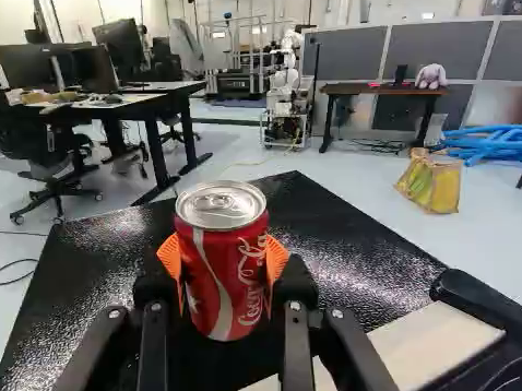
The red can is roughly 0.05 m across.
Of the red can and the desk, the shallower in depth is the red can.
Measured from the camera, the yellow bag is 1.75 m away.
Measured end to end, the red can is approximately 0.12 m.
